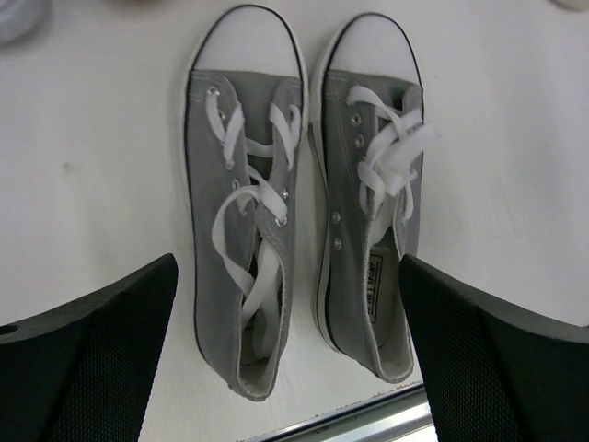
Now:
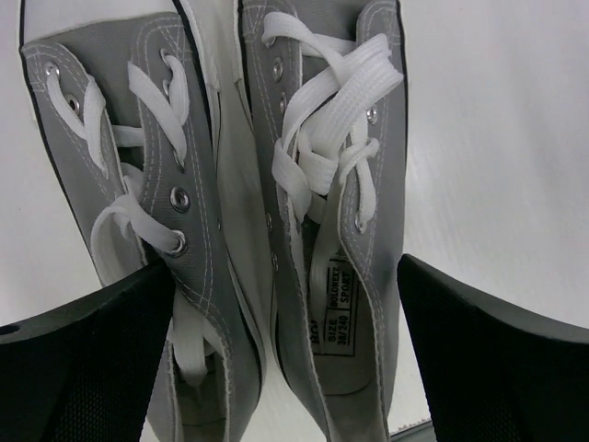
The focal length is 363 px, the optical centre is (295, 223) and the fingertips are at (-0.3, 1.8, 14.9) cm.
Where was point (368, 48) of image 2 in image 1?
[412, 116]
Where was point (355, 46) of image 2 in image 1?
[403, 113]
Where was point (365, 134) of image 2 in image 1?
[409, 167]
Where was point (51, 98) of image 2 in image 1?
[205, 108]
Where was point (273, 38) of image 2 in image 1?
[357, 101]
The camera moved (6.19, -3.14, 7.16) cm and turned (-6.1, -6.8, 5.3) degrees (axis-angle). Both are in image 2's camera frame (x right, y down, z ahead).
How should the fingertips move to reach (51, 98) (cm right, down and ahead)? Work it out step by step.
Same point in image 1: (205, 108)
Lens distortion: small
With the camera's turn undone = (205, 108) rotated by (6.1, 6.8, -5.3) degrees = (235, 74)
Shift in x = 235 − 51 = 184 px
Pixels from centre = 235 − 295 = -60 px
Depth = (focal length × move right − pixels from centre × move ahead) ÷ shift = (363 × 6.19 − (-60) × 7.16) ÷ 184 = (2246.97 − (-429.6)) ÷ 184 = 2676.57 ÷ 184 = 14.5 cm
Right of the camera ≈ -9.9 cm
Down from the camera ≈ -5.1 cm
Offset = (right, down, depth) − fingertips = (-9.9, -5.1, 14.5) − (-0.3, 1.8, 14.9) = (-9.6, -6.9, -0.4) cm
Is that point where the fingertips would close? no
